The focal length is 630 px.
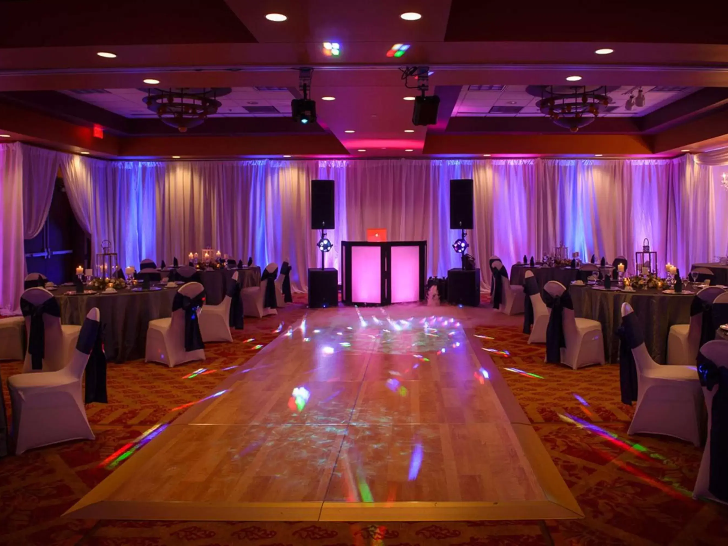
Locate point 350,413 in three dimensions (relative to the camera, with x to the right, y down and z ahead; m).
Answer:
(-0.11, 1.13, 5.06)

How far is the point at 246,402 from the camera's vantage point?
211 inches

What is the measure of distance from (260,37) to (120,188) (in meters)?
9.68

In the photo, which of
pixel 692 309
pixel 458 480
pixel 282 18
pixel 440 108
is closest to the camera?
pixel 458 480

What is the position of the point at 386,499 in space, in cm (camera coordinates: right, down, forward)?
(13, 126, 349)

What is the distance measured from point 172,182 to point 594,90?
349 inches

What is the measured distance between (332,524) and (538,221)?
11071 millimetres

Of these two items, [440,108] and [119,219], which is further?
[119,219]

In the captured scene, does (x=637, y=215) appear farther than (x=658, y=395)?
Yes

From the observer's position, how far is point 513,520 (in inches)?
127

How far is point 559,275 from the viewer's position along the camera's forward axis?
10.0 meters

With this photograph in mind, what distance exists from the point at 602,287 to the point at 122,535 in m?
5.56

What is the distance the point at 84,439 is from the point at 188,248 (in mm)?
9551

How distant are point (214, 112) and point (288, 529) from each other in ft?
23.7

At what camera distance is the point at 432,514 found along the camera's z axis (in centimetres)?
331

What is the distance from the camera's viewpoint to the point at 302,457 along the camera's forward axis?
4111 millimetres

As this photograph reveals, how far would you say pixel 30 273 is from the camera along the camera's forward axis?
9582mm

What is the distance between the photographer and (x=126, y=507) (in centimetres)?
345

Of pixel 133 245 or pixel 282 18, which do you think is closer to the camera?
pixel 282 18

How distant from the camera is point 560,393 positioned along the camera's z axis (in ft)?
18.2

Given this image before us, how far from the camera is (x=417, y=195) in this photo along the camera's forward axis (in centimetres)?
1358

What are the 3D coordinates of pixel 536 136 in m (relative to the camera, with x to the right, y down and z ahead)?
(3.43, -2.71, 12.42)

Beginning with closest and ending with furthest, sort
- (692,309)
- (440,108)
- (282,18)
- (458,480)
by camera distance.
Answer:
1. (458,480)
2. (282,18)
3. (692,309)
4. (440,108)
